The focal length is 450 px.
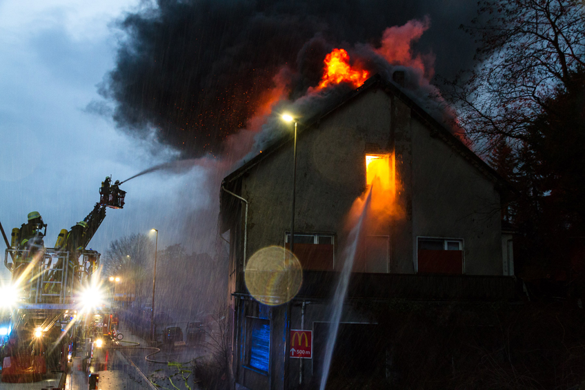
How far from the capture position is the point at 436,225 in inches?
669

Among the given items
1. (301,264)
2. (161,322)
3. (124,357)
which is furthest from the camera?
(161,322)

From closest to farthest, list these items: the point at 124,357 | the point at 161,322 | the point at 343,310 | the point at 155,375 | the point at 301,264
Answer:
the point at 343,310 → the point at 301,264 → the point at 155,375 → the point at 124,357 → the point at 161,322

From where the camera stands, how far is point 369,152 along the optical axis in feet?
57.0

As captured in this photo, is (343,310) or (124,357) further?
(124,357)

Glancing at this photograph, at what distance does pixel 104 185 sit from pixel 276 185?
597 cm

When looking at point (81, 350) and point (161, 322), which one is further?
point (161, 322)

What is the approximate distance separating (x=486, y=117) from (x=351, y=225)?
5.85m

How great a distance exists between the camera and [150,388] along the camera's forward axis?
1639 centimetres

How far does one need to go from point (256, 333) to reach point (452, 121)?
9840 mm

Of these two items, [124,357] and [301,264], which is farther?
[124,357]

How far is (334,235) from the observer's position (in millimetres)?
16422

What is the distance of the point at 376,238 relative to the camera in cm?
1666

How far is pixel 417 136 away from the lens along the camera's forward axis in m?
17.7

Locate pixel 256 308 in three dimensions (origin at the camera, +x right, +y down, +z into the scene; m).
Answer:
(-1.22, 3.81, 15.04)

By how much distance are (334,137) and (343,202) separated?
2572 millimetres

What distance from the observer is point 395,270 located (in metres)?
16.3

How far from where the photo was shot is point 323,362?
1358 cm

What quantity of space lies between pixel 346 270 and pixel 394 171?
14.8 ft

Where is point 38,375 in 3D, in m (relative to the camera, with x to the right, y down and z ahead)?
(-7.39, 5.26, 12.98)

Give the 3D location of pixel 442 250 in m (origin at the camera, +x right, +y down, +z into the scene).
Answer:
(5.70, 2.10, 16.95)

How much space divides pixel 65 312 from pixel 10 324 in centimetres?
143

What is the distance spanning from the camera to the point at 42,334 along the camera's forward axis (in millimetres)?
12883
